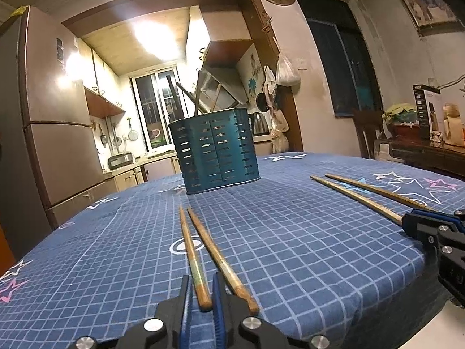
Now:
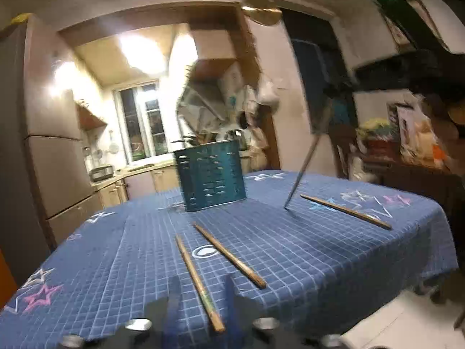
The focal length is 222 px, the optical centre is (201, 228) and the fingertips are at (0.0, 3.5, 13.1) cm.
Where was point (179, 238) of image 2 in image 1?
[165, 225]
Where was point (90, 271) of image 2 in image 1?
[58, 265]
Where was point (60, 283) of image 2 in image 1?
[27, 278]
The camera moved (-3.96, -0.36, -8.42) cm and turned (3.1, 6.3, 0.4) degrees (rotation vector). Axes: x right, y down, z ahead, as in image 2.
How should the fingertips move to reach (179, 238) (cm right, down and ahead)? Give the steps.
In image 1: (165, 225)
Lens distortion: small
Corrected for the turn = (165, 225) rotated by (-3.1, -6.3, -0.4) degrees = (139, 237)
Parallax in x = 139 - 179 = -40 px
Pixels from centre = 139 - 201 = -62 px
Depth = (focal length * move right - pixels from centre * move ahead) / parallax = (222 * (-3.96) - (-62) * (-8.42)) / (-40) = (-879.12 - 522.04) / (-40) = -1401.16 / (-40) = 35.0 cm
Right of the camera = (x - centre x) * depth / focal length = (179 - 201) * 35.0 / 222 = -3.5 cm
Down from the camera = (y - centre y) * depth / focal length = (238 - 228) * 35.0 / 222 = 1.6 cm
Offset = (right, down, depth) - fingertips = (-3.5, 1.6, 35.0) - (0.0, 3.5, 13.1) = (-3.5, -1.9, 21.9) cm
Between the fingers? no
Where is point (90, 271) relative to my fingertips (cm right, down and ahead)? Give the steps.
In image 1: (58, 265)
Lens distortion: too large to triangulate
Depth ≈ 29.3 cm
Right of the camera ≈ -16.5 cm
Down from the camera ≈ 6.3 cm
Offset = (right, down, depth) - fingertips = (-16.5, 6.3, 29.3) - (0.0, 3.5, 13.1) = (-16.5, 2.8, 16.2) cm
Between the fingers? no
